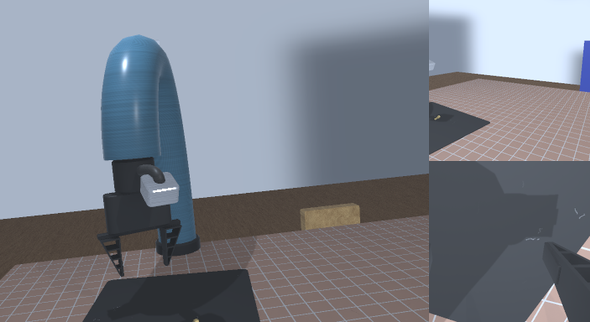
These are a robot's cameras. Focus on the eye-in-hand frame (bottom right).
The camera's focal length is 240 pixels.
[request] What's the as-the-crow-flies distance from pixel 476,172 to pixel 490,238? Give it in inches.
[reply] around 2.1 inches
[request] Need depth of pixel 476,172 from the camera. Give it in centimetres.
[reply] around 16.1 centimetres
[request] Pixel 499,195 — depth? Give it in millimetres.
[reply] around 172 millimetres
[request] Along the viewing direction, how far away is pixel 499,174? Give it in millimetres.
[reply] around 164 millimetres
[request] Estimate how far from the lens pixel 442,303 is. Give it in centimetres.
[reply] around 21.3 centimetres
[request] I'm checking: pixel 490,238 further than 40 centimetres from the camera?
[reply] no
